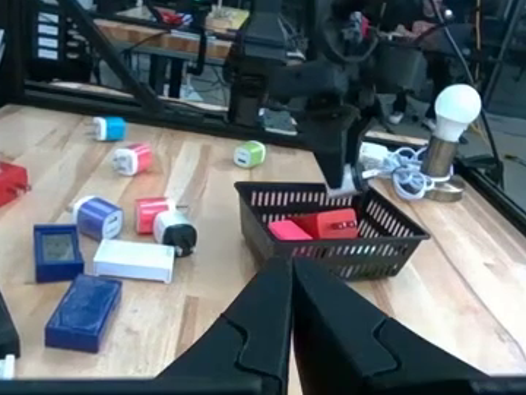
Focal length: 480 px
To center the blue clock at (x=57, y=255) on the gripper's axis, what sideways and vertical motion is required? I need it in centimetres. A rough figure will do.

left 17 centimetres, then down 11 centimetres

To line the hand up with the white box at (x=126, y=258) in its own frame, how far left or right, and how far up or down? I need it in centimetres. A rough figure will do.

left 12 centimetres, then down 12 centimetres

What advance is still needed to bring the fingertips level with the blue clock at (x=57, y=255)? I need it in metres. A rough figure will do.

about 0.24 metres

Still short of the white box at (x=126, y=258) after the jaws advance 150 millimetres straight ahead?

yes

